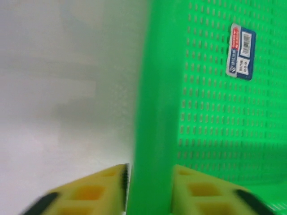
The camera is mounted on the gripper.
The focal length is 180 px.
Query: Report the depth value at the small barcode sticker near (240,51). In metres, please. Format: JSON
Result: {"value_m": 0.180}
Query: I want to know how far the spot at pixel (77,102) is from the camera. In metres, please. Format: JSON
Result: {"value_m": 0.135}
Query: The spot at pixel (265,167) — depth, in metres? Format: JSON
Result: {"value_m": 0.194}
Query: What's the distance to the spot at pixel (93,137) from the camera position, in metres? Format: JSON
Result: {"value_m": 0.138}
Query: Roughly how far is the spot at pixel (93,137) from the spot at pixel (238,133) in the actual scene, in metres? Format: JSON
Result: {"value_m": 0.145}
